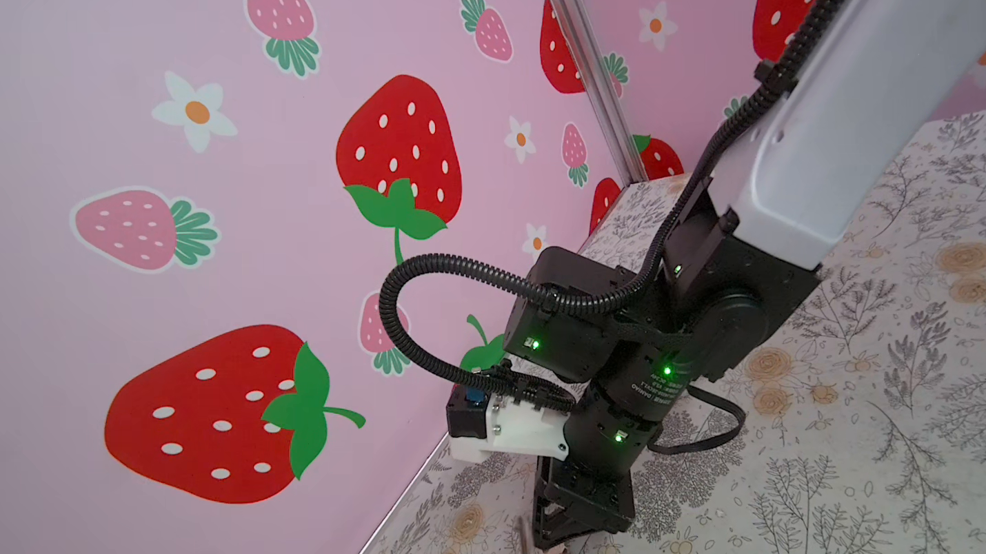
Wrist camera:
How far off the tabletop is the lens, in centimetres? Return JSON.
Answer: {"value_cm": 35}
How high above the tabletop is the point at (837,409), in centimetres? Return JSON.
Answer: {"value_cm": 0}
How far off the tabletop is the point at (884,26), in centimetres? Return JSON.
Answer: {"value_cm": 27}
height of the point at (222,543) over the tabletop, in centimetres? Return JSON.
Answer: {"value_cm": 12}
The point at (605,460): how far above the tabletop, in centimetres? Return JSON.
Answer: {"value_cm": 10}
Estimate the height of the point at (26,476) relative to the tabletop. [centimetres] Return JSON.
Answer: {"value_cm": 27}
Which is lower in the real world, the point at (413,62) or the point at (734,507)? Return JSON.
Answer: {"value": "point at (734,507)"}
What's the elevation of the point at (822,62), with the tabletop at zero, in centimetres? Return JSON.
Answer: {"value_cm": 26}
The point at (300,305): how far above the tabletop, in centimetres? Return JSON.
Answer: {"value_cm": 22}
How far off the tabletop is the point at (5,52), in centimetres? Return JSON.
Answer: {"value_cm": 50}
